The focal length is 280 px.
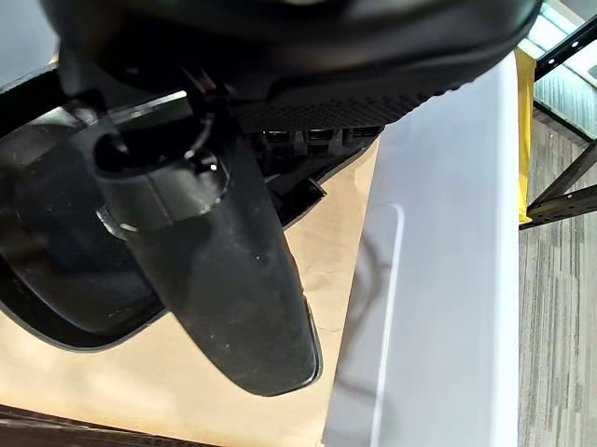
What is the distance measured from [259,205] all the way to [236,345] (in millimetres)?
43

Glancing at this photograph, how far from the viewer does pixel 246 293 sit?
0.068 metres

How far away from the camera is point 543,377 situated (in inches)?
29.30

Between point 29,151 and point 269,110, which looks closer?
point 269,110

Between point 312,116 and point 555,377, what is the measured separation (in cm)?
106.3

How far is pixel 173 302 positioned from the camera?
0.064 m

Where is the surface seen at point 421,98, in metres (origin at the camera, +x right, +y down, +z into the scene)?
(0.026, -0.029, 0.060)

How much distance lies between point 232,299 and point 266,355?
0.094 feet

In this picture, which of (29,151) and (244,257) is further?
(29,151)

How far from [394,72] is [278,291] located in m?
0.054

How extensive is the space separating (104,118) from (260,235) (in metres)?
0.036

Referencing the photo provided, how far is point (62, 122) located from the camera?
0.378 ft

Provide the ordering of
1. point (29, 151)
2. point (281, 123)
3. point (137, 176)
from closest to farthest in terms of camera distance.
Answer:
point (137, 176) < point (281, 123) < point (29, 151)

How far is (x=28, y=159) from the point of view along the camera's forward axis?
12.0 cm

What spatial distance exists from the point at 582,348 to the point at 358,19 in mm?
1172

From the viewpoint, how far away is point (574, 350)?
0.792 metres

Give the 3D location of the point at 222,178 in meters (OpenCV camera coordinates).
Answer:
(-0.015, -0.011, 0.056)

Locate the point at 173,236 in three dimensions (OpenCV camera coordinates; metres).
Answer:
(-0.025, 0.001, 0.057)

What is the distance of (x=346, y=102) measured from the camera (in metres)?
0.064

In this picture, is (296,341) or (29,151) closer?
(296,341)

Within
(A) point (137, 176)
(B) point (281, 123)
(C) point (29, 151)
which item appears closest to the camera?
(A) point (137, 176)

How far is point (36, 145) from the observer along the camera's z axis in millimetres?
118

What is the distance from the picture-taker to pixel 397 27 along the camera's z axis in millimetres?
45
